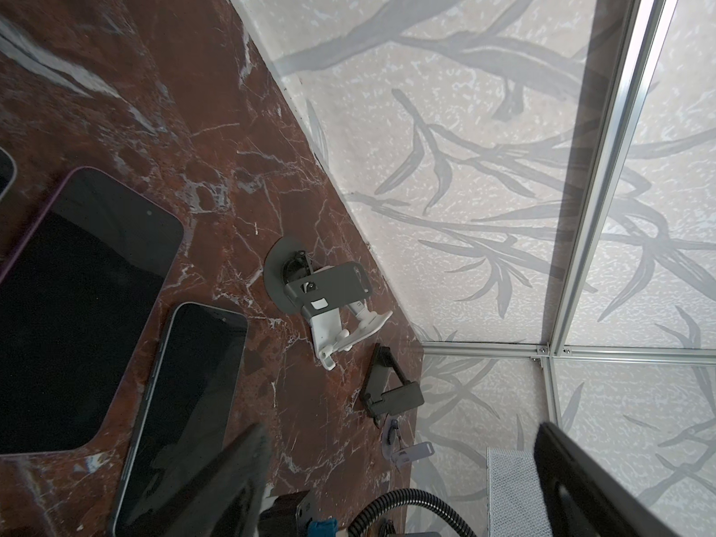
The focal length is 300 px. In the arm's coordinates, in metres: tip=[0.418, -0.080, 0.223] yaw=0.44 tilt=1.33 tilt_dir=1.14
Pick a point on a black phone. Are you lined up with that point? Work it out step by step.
Black phone: at (178, 435)
Going straight down, the gripper lands at: (6, 403)
Offset right in the image ~ 0.092 m
Offset up in the image ~ -0.038 m
Image right, in the arm's axes = (cos(yaw), sin(yaw)) = (cos(0.44), sin(0.44)) = (0.905, 0.426)
Image up, in the arm's axes = (-sin(yaw), cos(yaw)) = (-0.426, 0.905)
Move = offset right * image right + offset up * image up = 0.092 * (0.905, 0.426) + (-0.038) * (-0.426, 0.905) = (0.099, 0.005) m
Goal = tip + move = (0.418, -0.080) + (0.099, 0.005) = (0.517, -0.075) m
Length of the move = sqrt(0.099**2 + 0.005**2) = 0.099 m
Lined up (within 0.02 m)? 0.099 >= 0.02, so no
